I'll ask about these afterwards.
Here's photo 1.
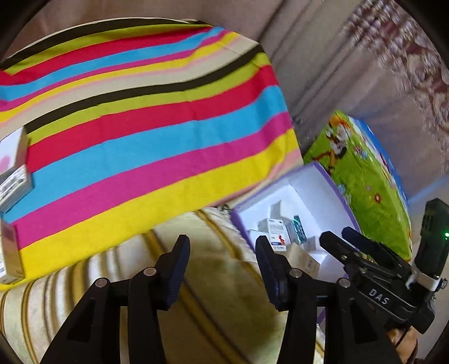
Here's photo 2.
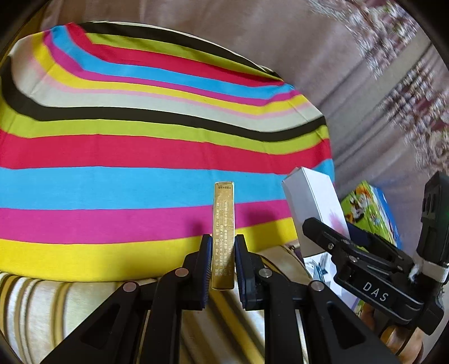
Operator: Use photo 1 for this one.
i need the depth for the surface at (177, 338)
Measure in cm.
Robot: about 8.0 centimetres
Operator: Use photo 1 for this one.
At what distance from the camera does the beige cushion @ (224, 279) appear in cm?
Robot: about 12.5 centimetres
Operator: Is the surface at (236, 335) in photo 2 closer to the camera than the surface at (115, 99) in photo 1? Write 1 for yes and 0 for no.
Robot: 1
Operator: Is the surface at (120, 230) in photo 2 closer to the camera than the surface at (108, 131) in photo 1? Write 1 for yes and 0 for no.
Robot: 1
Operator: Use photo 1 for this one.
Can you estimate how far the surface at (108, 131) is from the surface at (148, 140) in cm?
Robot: about 7.1 centimetres
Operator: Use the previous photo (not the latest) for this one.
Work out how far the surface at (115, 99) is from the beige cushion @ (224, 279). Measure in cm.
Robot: about 35.0 centimetres
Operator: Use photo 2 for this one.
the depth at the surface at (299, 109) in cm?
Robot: about 50.0 centimetres
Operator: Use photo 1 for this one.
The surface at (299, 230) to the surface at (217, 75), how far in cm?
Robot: about 42.6 centimetres
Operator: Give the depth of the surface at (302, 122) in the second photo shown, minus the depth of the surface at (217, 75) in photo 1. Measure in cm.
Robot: 12.2 centimetres
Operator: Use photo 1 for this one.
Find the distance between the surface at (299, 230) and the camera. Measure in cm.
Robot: about 36.2 centimetres
